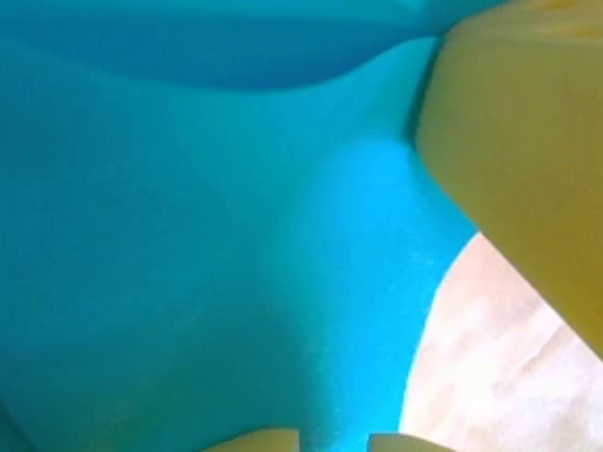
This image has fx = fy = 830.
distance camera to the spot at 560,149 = 7.0 cm.
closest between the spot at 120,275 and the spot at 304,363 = The spot at 120,275.
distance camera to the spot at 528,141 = 7.4 cm.
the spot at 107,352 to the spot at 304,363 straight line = 2.6 cm.
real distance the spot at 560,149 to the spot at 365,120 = 2.2 cm.
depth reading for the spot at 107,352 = 7.4 cm.
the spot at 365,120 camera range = 8.5 cm.
